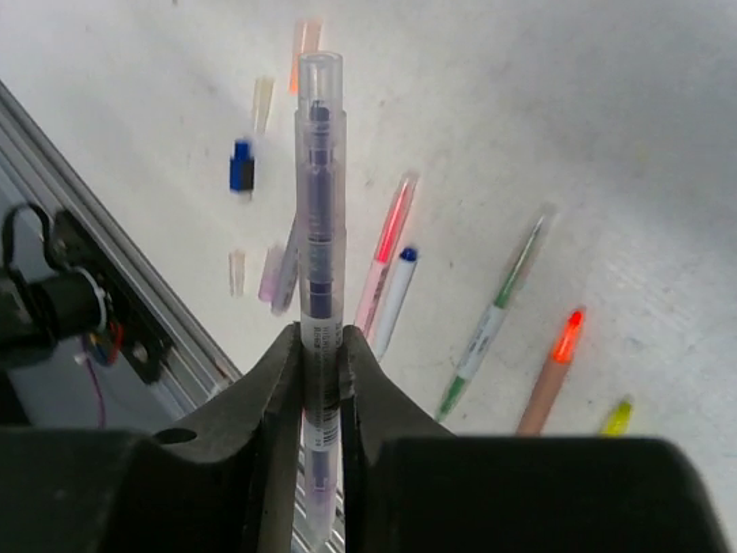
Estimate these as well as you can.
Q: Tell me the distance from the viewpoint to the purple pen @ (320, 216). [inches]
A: About 4.5 inches.
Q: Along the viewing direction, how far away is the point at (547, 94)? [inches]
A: About 9.5 inches.
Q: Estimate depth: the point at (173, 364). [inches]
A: About 19.4 inches.
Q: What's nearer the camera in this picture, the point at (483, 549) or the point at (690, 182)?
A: The point at (483, 549).
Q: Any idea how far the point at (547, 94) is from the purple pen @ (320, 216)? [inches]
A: About 6.7 inches.
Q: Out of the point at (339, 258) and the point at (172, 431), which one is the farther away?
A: The point at (339, 258).
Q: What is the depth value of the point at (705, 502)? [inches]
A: About 1.3 inches.
